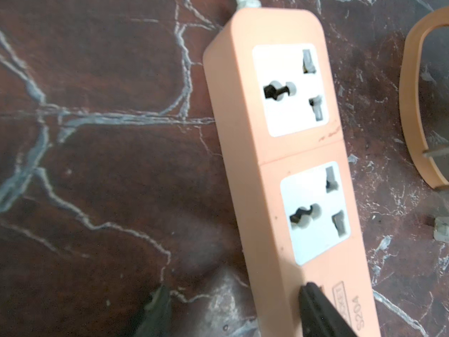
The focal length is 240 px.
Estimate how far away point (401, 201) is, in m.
0.182
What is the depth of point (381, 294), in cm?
16.6
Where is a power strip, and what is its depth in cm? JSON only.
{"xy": [265, 59], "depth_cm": 9.4}
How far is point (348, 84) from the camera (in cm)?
16.1
